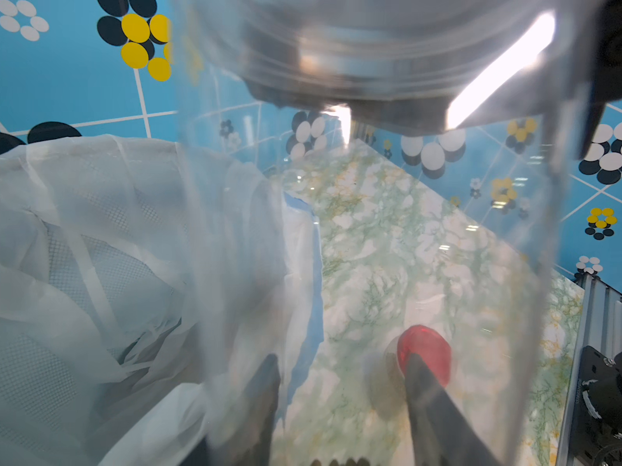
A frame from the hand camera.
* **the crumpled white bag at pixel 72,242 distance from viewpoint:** 258 mm.
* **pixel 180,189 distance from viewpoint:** 272 mm.
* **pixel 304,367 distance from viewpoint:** 257 mm.
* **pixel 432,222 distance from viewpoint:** 484 mm.
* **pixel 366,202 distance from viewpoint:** 521 mm.
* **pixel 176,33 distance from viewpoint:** 282 mm.
